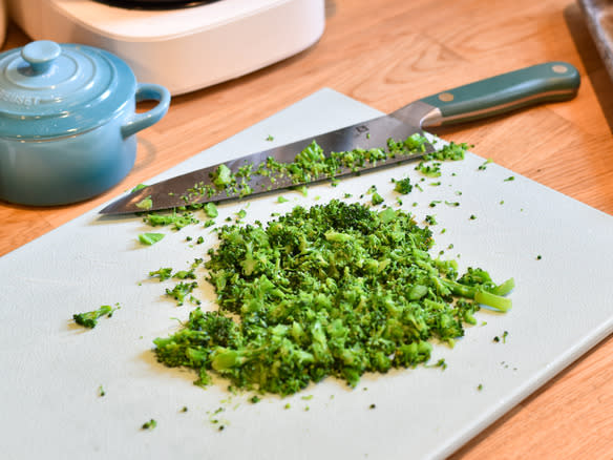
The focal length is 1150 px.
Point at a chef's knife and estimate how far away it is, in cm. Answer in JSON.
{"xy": [368, 137], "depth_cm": 71.6}
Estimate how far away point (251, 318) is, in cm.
58.9
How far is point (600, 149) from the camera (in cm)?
73.5
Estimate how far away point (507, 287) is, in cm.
61.2
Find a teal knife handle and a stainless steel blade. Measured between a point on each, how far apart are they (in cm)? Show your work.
Teal knife handle: at (507, 92), depth ≈ 75.1 cm
Stainless steel blade: at (282, 154), depth ≈ 70.3 cm
Offset in the image plane ≈ 14.8 cm
Depth offset = 75.1 - 70.3 = 4.8 cm
Distance = √(offset in the image plane² + depth offset²) = √(14.8² + 4.8²) = 15.6 cm
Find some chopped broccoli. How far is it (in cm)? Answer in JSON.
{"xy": [324, 300], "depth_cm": 59.4}
